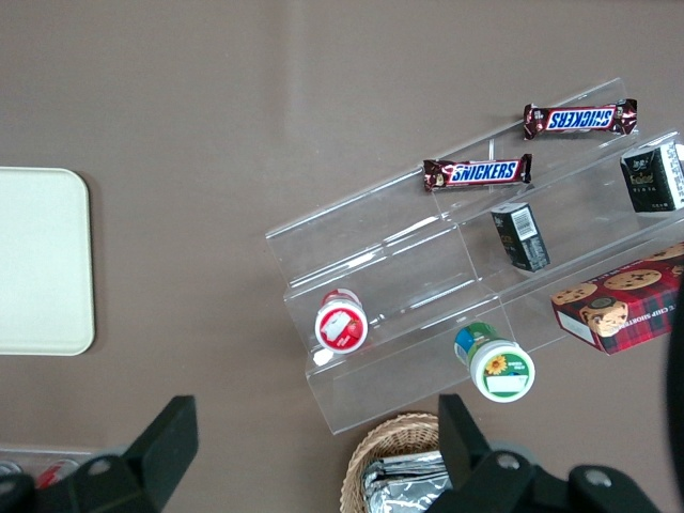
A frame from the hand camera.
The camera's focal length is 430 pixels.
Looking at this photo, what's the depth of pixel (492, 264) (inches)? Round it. 23 in
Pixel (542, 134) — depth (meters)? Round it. 0.56 m
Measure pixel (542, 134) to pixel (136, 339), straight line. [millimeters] 617 mm
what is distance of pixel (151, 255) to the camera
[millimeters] 579 mm
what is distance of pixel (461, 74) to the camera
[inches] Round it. 22 in
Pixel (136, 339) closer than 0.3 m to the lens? no
